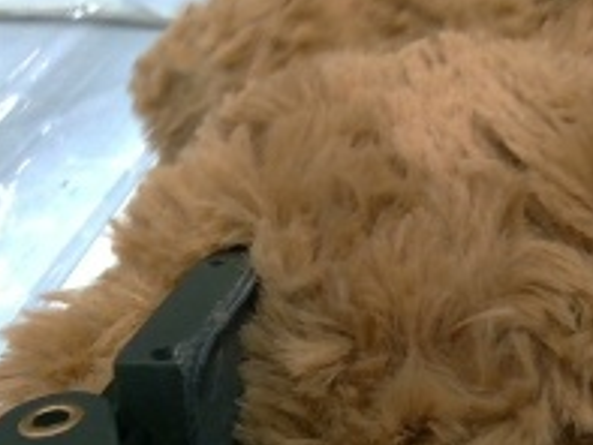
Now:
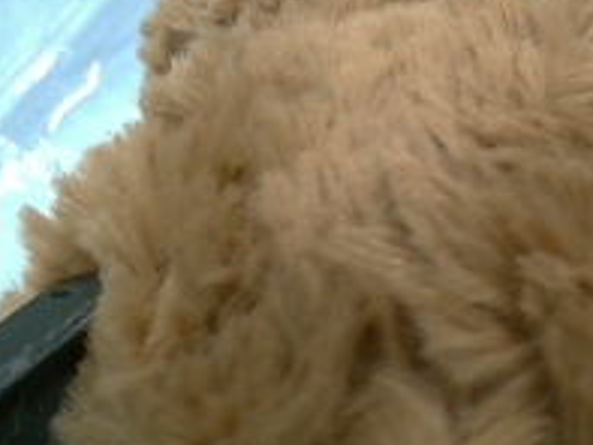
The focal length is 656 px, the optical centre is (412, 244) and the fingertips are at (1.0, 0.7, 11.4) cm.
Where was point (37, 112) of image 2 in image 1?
out of view
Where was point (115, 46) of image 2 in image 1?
[75, 97]
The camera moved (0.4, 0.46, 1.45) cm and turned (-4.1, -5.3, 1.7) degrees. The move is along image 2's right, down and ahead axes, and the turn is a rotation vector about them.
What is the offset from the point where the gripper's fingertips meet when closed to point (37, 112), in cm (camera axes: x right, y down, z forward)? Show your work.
Same point in image 1: out of view, so can't triangulate
Depth ≈ 27.9 cm
Right of the camera ≈ -16.1 cm
Down from the camera ≈ -5.6 cm
Offset = (right, down, depth) - fingertips = (-16.1, -5.6, 27.9) - (1.0, 0.7, 11.4) = (-17.1, -6.3, 16.5) cm
Between the fingers? no
